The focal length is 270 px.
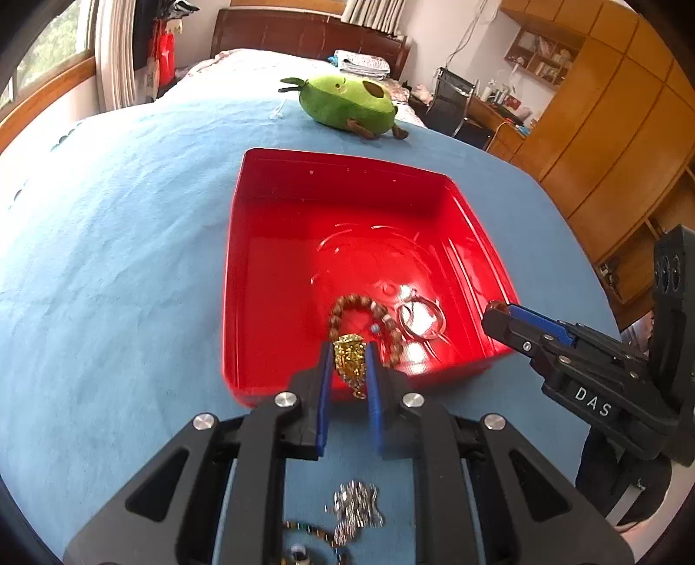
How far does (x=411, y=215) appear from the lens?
339mm

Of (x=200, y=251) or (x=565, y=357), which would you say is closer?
(x=565, y=357)

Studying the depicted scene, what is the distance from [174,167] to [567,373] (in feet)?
1.38

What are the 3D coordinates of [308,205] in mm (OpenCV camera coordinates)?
(-46, -93, 294)

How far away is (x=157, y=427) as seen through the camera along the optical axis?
0.447ft

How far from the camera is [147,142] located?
287mm

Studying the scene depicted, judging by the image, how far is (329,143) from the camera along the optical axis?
0.38 metres

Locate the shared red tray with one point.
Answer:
(235, 270)

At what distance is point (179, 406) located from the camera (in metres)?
0.15

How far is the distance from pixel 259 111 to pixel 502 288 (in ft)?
1.60

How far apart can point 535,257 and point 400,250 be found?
297mm

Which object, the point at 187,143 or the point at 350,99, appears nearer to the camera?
the point at 187,143

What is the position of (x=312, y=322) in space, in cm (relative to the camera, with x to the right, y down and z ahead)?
(-3.1, 3.0, 22.0)

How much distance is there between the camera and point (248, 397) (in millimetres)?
126

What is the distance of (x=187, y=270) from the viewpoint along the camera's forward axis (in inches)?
8.21

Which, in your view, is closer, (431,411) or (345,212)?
(431,411)

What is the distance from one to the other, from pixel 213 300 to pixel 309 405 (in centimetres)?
16.5

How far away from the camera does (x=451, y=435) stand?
0.06m
